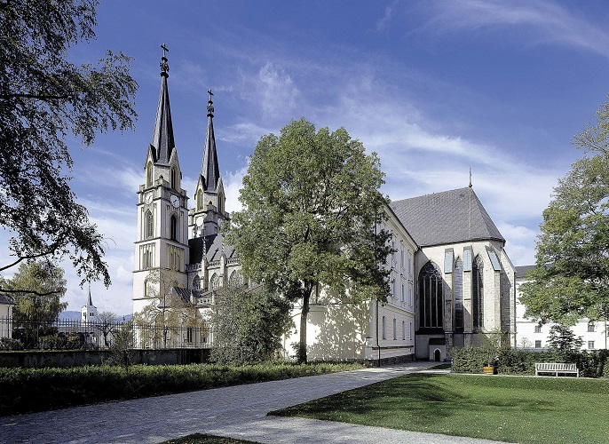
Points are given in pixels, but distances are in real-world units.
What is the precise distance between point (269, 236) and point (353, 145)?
639 centimetres

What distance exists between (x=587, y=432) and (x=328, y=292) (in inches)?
791

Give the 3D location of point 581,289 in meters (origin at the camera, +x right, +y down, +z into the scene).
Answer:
(13.04, 3.15, 23.09)

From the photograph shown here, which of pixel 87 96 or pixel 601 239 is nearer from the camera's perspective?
pixel 87 96

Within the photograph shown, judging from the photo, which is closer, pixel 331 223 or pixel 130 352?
pixel 130 352

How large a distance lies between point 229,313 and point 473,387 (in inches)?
453

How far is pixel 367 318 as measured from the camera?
91.9 ft

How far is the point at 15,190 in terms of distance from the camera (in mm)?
9562

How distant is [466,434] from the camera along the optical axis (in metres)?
8.88

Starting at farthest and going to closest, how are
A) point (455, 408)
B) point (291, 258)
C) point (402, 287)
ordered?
point (402, 287)
point (291, 258)
point (455, 408)

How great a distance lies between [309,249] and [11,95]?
1528 cm

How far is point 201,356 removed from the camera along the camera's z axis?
2322cm

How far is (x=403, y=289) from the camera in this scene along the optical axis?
39.4m

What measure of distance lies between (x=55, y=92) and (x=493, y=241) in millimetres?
40974

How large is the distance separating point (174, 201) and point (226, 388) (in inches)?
2060

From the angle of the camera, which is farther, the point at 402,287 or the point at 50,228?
the point at 402,287

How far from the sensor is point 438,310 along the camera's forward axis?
4431 cm

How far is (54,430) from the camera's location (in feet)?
29.5

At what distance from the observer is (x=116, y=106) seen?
10336mm

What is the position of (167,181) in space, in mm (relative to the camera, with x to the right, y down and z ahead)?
(-18075, -5323, 64750)

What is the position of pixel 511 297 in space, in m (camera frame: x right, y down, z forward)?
(18.09, 6.62, 42.88)

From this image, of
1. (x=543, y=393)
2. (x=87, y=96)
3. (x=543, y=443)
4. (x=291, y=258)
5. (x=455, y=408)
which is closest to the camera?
(x=543, y=443)

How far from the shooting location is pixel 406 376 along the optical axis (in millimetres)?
21797
